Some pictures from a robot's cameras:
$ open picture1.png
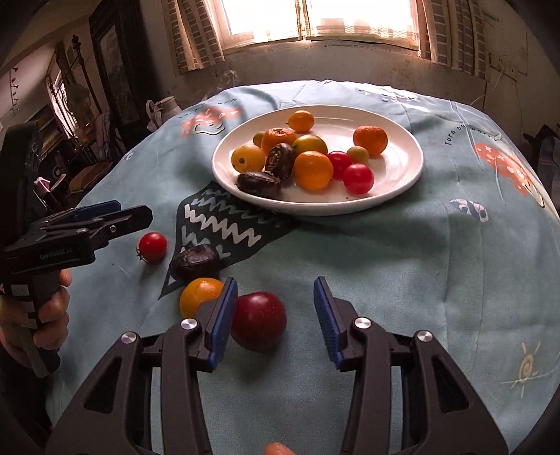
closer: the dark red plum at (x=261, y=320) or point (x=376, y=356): Point (x=376, y=356)
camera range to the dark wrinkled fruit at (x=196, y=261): 154 mm
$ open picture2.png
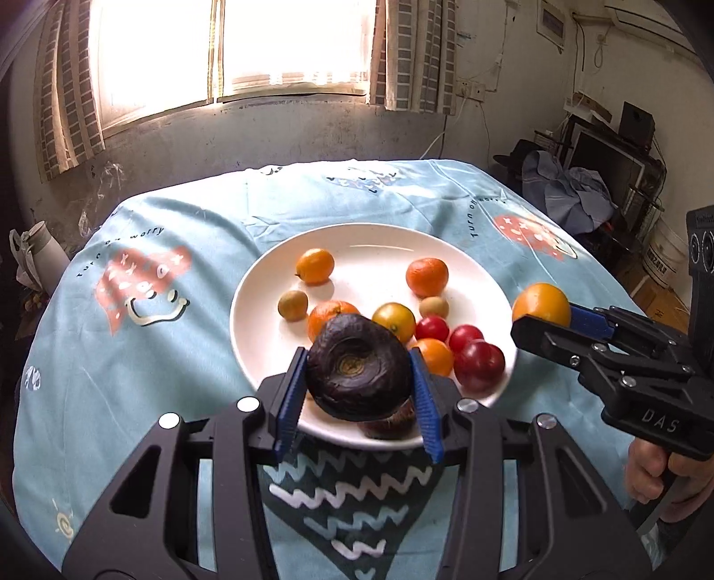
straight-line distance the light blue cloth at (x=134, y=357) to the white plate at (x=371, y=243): 285 mm
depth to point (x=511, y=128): 1066 mm
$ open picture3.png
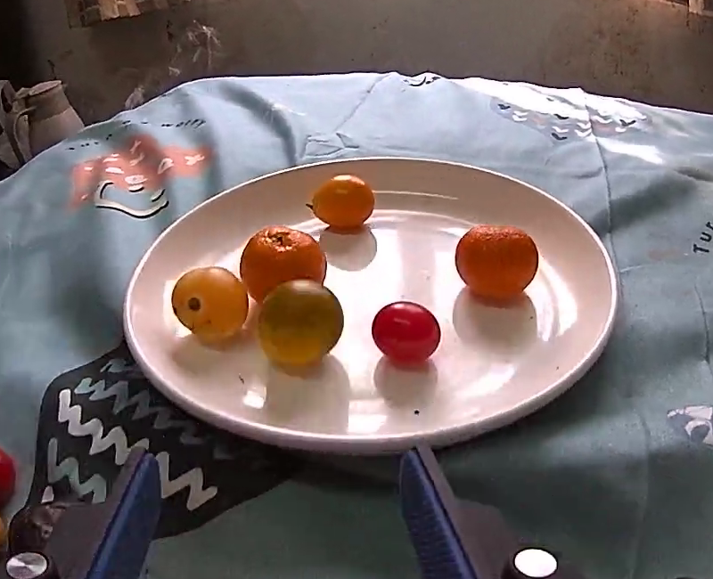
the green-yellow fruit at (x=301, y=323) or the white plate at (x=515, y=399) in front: The white plate
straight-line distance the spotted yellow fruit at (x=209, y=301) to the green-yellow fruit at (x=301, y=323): 51 mm
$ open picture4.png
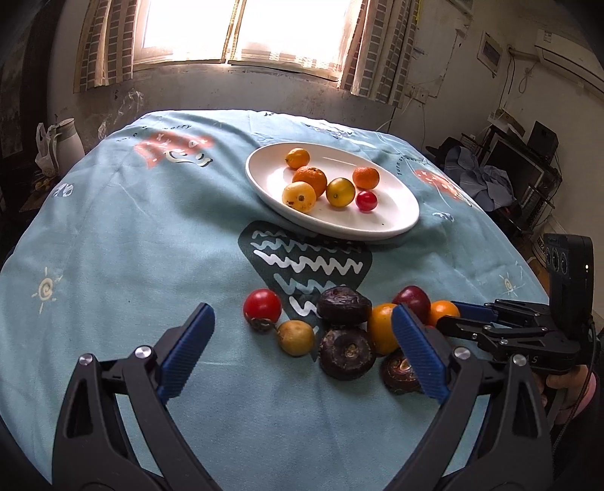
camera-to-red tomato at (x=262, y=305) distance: 160 mm
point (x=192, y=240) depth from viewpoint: 211 mm
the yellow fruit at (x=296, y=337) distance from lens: 149 mm
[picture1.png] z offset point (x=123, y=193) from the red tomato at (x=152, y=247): 106 mm
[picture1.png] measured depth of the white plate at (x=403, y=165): 209 mm
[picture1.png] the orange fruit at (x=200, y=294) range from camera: 130 mm
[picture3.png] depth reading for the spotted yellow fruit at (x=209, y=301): 257 mm
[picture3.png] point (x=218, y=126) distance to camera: 513 mm
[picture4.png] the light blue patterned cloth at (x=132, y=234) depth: 191 mm
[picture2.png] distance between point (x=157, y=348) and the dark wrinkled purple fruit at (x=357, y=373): 195 mm
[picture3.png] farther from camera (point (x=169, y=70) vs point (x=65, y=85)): Point (x=65, y=85)
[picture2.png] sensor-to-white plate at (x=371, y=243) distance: 324 mm
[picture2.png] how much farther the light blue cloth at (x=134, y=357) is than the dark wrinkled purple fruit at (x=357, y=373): 78 mm
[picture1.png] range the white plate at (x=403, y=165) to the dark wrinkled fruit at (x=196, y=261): 233 mm
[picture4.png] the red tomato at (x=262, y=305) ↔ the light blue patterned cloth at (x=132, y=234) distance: 157 mm
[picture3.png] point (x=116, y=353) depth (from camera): 284 mm
